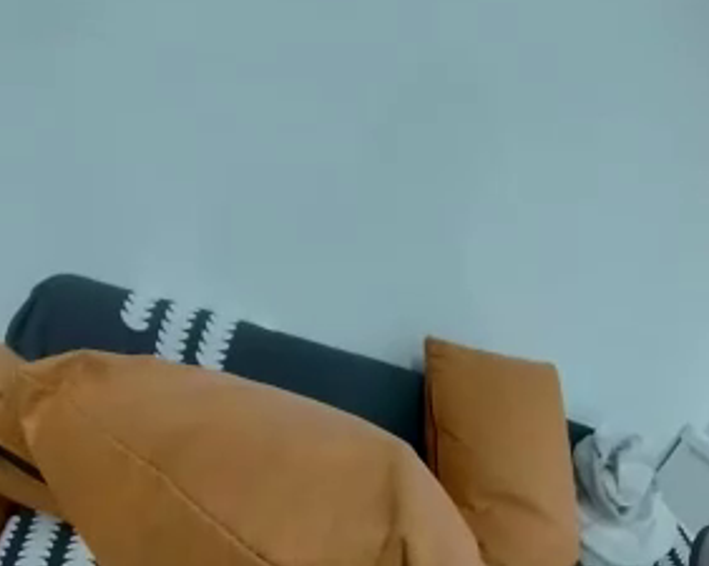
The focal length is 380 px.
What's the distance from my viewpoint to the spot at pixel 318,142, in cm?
66.4 centimeters

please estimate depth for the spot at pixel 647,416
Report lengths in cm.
108.6 centimeters

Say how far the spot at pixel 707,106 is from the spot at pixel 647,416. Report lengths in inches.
41.7 inches

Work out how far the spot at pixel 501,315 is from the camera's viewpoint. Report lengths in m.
0.825 meters

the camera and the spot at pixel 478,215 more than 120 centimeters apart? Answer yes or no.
no

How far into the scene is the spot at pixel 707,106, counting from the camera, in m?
0.794 meters

